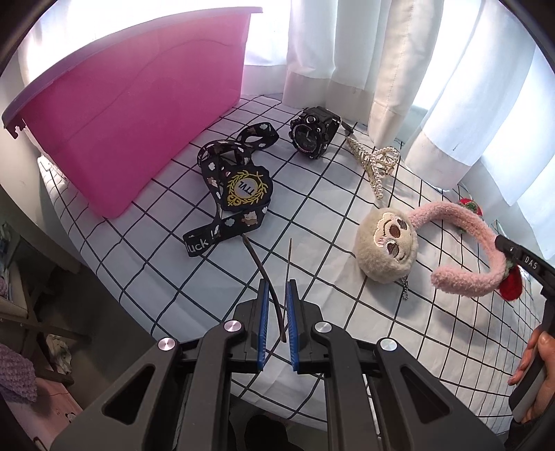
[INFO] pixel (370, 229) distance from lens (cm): 17.9
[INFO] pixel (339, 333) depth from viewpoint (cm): 7.3
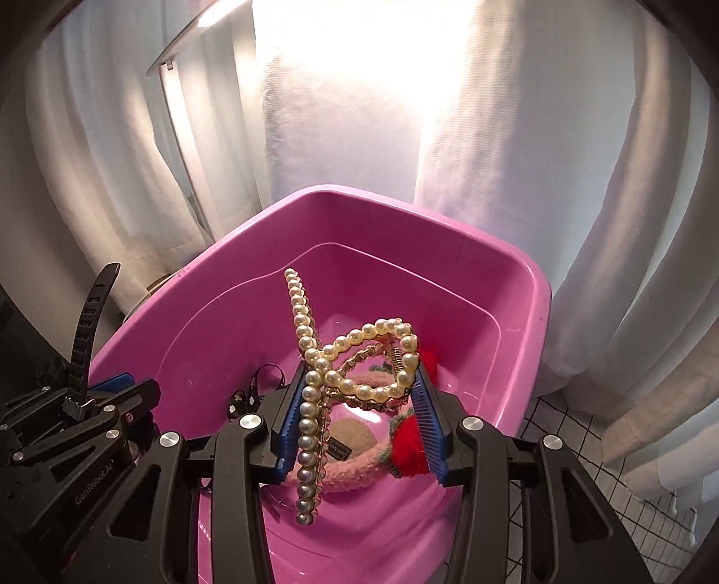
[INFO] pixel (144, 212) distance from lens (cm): 36.5
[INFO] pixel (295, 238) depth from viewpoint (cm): 27.8
